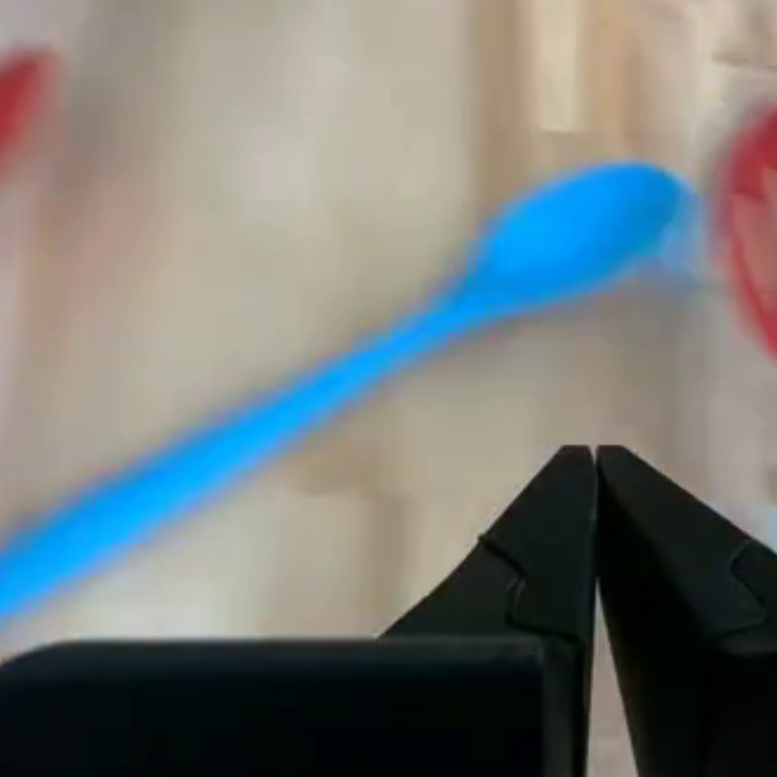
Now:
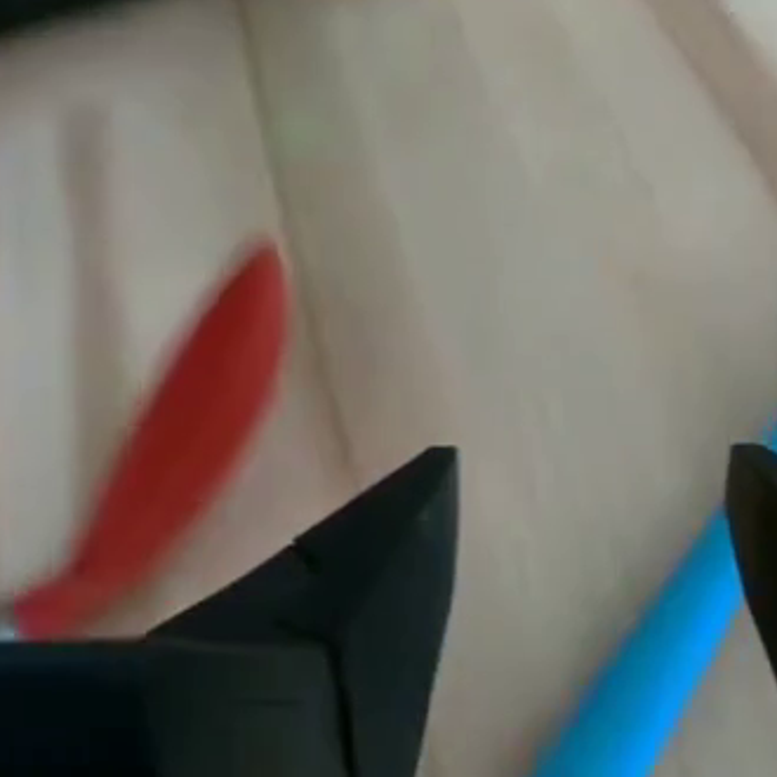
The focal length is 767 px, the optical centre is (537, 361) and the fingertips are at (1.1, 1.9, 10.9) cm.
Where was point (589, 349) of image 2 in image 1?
[281, 235]
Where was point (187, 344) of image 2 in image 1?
out of view
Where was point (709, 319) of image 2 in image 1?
[379, 248]
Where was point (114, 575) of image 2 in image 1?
out of view
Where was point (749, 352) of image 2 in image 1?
[393, 278]
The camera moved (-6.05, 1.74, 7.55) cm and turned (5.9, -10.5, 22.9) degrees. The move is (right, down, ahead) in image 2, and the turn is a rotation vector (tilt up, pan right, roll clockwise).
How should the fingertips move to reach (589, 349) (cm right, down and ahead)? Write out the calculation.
Same point in image 1: (281, 235)
Lens distortion: small
With the camera's turn undone = (281, 235) rotated by (-5.9, 10.5, -22.9) degrees = (416, 394)
Parallax in x = 416 - 589 = -173 px
Pixels from centre = 416 - 537 = -121 px
Depth = (focal length * move right - pixels from centre * move ahead) / parallax = (767 * (-6.05) - (-121) * 7.55) / (-173) = (-4640.35 - (-913.55)) / (-173) = -3726.8 / (-173) = 21.5 cm
Right of the camera = (x - centre x) * depth / focal length = (589 - 537) * 21.5 / 767 = 1.5 cm
Down from the camera = (y - centre y) * depth / focal length = (349 - 361) * 21.5 / 767 = -0.3 cm
From the fingertips = (right, down, depth) - fingertips = (1.5, -0.3, 21.5) - (1.1, 1.9, 10.9) = (0.4, -2.2, 10.6) cm
Between the fingers? no
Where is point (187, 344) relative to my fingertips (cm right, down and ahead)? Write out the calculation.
Same point in image 1: out of view, so can't triangulate
Estimated depth ~ 20.0 cm
Right of the camera = (x - centre x) * depth / focal length = (187 - 537) * 20.0 / 767 = -9.1 cm
Down from the camera = (y - centre y) * depth / focal length = (344 - 361) * 20.0 / 767 = -0.4 cm
From the fingertips = (right, down, depth) - fingertips = (-9.1, -0.4, 20.0) - (1.1, 1.9, 10.9) = (-10.2, -2.3, 9.1) cm
Between the fingers? no
